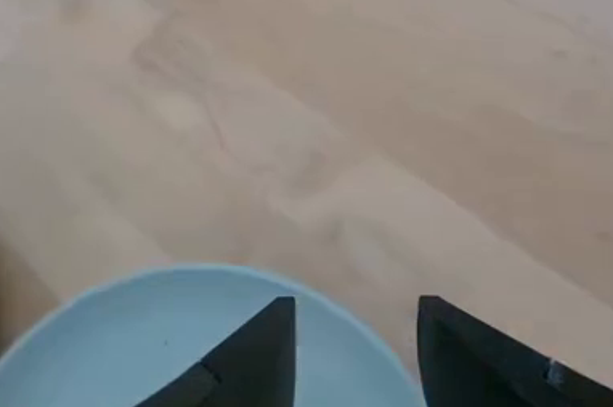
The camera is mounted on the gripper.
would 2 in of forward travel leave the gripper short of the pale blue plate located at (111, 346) Yes.
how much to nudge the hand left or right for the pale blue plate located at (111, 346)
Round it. 3 in to the left.
